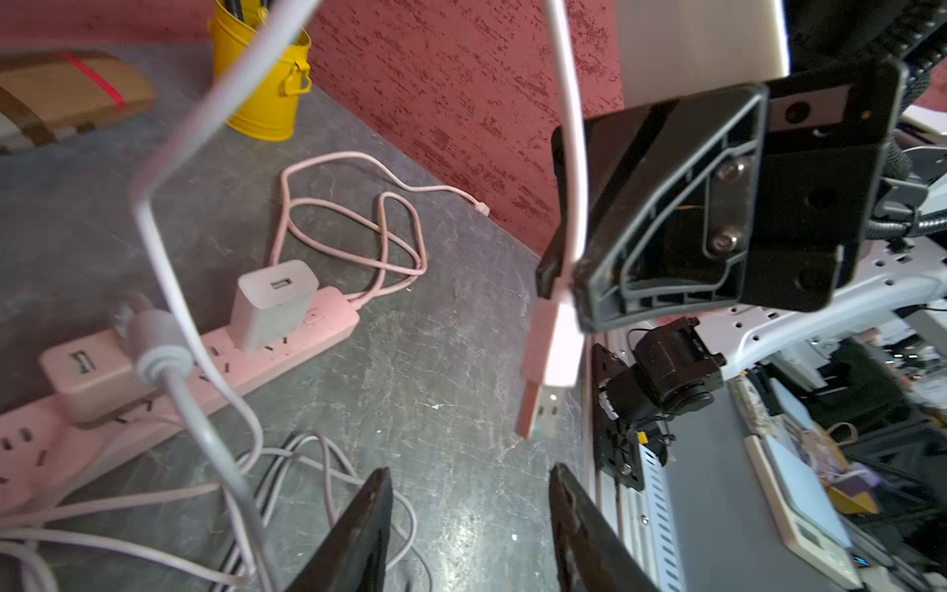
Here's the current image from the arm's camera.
Q: how far in front of the tool tip is the white charger at (271, 303), along the approach
(a) 27 cm
(b) 58 cm
(c) 13 cm
A: c
Q: how much further does the gripper need to advance to be level with the pink power strip
(a) 37 cm
(b) 76 cm
(c) 18 cm
A: c
Q: how far left-right is the pink power strip relative to the hand
(a) left: 13 cm
(b) right: 13 cm
A: a
Q: Could you estimate how far the pink charger at (95, 376) is from the fingertips of the gripper?
(a) 10 cm
(b) 19 cm
A: b
Q: The gripper needs to line up with the white charger at (271, 303); what side-to-side move does that take?
(a) left: 13 cm
(b) right: 13 cm
A: a
